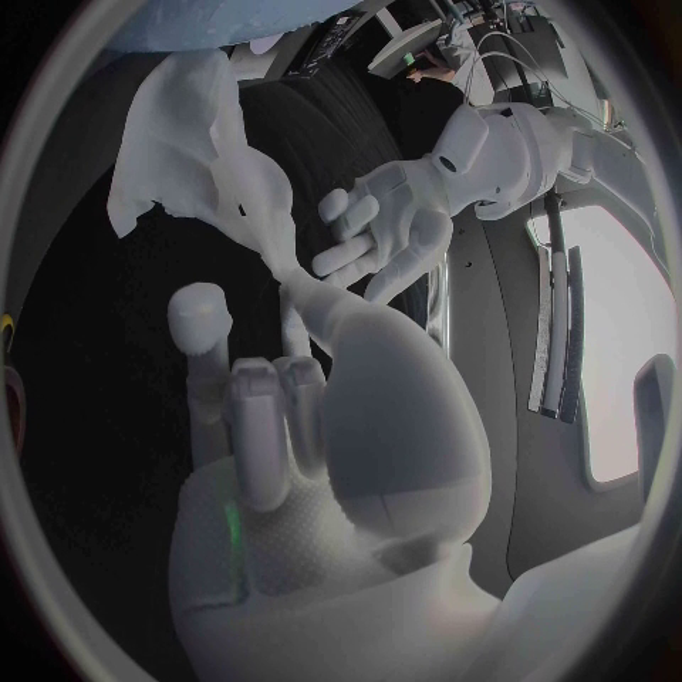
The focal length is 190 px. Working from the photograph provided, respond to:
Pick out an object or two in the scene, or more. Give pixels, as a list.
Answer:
- mask [198, 142]

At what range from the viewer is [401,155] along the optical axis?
6.370ft
